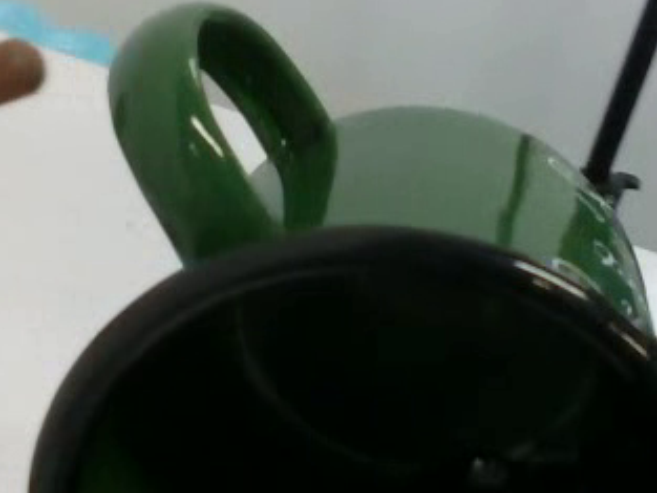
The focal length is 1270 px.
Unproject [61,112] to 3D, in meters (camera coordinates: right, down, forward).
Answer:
(-0.138, -0.070, 0.681)

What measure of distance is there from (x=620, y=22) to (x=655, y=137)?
104mm

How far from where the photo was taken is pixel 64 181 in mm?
640

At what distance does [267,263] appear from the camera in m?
0.143

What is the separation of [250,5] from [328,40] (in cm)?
7.2

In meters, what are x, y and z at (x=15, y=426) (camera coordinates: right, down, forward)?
(-0.124, 0.072, 0.522)

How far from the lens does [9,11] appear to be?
2.715 ft

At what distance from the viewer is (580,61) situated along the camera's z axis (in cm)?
105.1

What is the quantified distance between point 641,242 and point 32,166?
644mm

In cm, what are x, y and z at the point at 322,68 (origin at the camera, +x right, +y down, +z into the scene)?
(-0.5, -15.6, 111.7)

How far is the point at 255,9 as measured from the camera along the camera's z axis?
109.5 cm

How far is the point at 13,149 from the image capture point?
651 millimetres

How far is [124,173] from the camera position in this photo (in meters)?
0.652

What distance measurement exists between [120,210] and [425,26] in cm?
50.0

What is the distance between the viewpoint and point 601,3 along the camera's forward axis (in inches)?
39.87

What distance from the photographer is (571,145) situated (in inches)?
43.64

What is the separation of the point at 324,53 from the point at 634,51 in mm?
394
